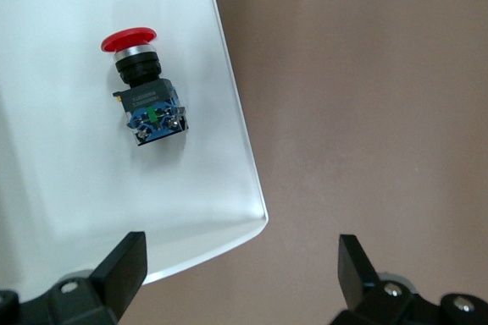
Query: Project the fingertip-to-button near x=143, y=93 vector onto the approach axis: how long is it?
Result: approximately 7.5cm
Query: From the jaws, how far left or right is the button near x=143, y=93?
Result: 7.5cm to the left
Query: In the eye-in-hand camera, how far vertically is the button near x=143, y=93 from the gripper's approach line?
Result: 7.2cm up
